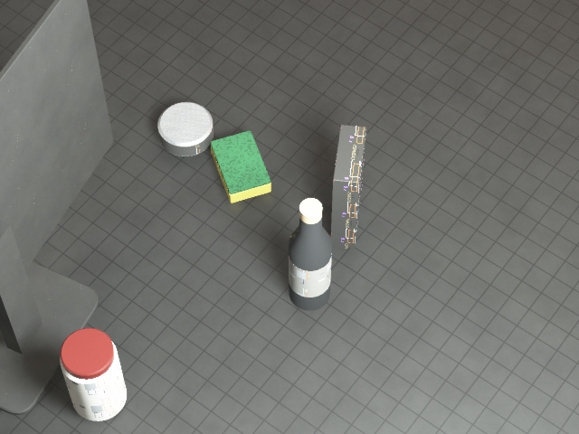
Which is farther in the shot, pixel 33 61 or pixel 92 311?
pixel 92 311

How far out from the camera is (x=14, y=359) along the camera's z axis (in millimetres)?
1981

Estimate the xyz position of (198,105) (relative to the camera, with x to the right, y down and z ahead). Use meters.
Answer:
(-0.141, -0.174, 2.185)

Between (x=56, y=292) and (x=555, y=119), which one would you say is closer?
(x=56, y=292)

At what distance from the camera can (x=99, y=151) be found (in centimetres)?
203.0

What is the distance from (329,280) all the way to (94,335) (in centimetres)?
35.3

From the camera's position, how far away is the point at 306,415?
194.5 cm

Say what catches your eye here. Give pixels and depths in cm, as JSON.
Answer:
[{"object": "sponge", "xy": [241, 166], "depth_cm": 212.9}, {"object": "jar", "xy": [93, 374], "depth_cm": 182.2}]

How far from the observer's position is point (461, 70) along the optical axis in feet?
7.428

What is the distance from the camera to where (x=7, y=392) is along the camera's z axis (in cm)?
195.4

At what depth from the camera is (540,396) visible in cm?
195.9

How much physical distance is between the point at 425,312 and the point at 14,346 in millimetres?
586

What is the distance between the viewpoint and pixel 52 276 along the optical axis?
2053mm

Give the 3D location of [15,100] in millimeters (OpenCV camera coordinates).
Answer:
(-336, -143, 1724)

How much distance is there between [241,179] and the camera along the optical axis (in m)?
2.117

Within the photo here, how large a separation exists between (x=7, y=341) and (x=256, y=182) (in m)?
0.438

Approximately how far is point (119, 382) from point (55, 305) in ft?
0.648

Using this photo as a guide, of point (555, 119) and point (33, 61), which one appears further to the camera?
point (555, 119)
